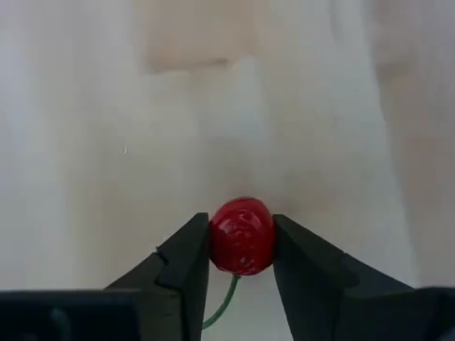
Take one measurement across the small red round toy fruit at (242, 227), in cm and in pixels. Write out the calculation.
Physical size ≈ 2.4 cm
Opposite edges: (242, 197), (242, 275)
Size in pixels = 275 - 197 = 78 px
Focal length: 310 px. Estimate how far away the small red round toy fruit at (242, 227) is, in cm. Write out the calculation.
Depth = focal length · physical size / size in pixels = 310 · 2.4 / 78 = 9.5 cm
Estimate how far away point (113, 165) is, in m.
0.117
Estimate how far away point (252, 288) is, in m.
0.122
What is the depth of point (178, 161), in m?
0.118
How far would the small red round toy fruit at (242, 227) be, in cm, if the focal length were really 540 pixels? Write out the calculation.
Depth = focal length · physical size / size in pixels = 540 · 2.4 / 78 = 16.6 cm
